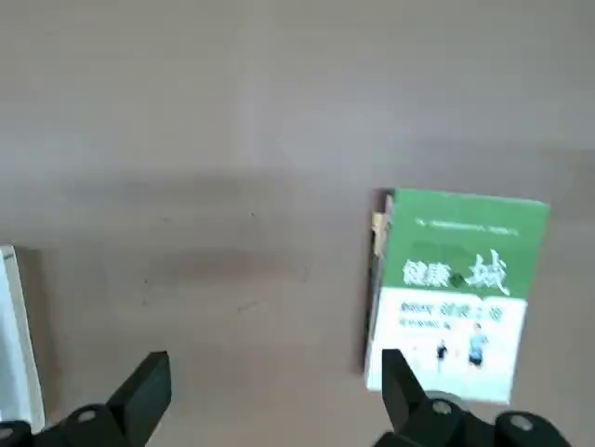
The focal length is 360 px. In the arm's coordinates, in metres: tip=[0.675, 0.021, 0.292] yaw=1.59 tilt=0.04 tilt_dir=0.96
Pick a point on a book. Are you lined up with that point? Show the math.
Book: pixel (456, 272)
Going straight down, the gripper lands at: (285, 238)
Offset right in the picture ≈ 0.191 m
Offset up in the picture ≈ -0.035 m
Picture right, in the arm's axes = (cos(yaw), sin(yaw)) = (cos(1.59), sin(1.59)) = (-0.019, 1.000)
Picture up, in the arm's axes = (-sin(yaw), cos(yaw)) = (-1.000, -0.019)
Move = offset right × picture right + offset up × picture up = 0.191 × (-0.019, 1.000) + (-0.035) × (-1.000, -0.019) = (0.031, 0.192) m
New position = tip + move = (0.675, 0.021) + (0.031, 0.192) = (0.706, 0.213) m
Length of the move = √(0.031² + 0.192²) = 0.194 m
Lined up (within 0.02 m)? 0.194 ≥ 0.02, so no
